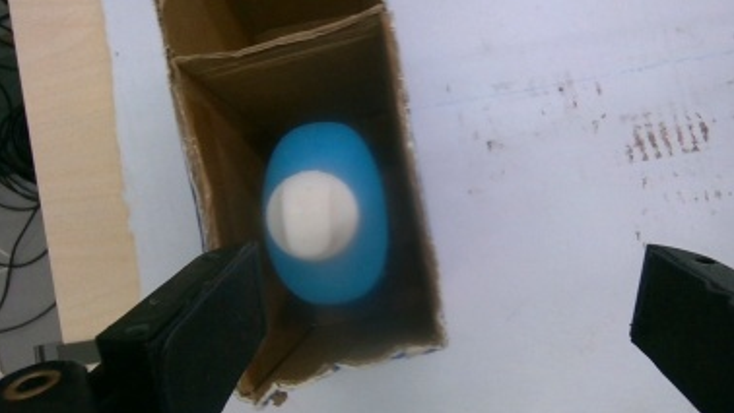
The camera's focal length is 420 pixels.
how wide the white cap is? I need it in meters.
0.034 m

Given the white cap and the box at pixel (284,63), return the one farther from the camera.
the box

